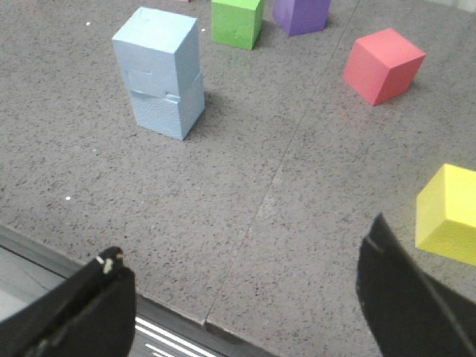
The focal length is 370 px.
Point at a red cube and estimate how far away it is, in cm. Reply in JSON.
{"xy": [384, 63], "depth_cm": 42.8}
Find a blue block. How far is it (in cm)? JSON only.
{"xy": [171, 115], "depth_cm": 39.2}
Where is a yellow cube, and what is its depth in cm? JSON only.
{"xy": [447, 200], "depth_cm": 31.7}
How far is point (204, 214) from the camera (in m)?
0.365
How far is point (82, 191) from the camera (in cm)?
37.4
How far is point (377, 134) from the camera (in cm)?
44.1
